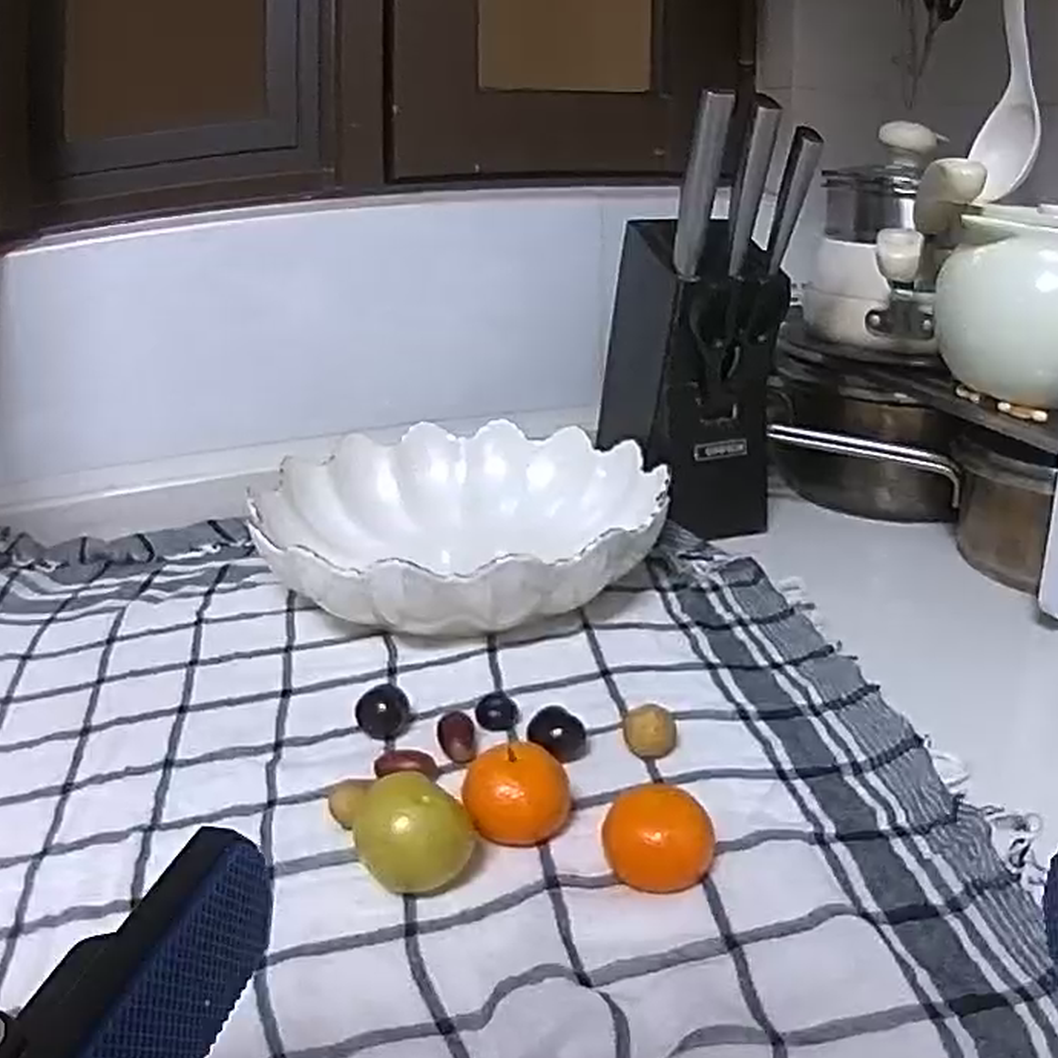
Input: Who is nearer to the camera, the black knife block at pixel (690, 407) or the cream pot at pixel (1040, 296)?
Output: The cream pot is the nearer one.
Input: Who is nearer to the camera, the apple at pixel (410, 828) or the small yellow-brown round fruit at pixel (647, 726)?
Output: The apple is the nearer one.
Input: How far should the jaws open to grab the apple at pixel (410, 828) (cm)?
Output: Just about 4.8 centimeters.
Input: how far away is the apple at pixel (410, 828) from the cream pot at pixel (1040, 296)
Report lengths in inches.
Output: I get 18.5 inches.
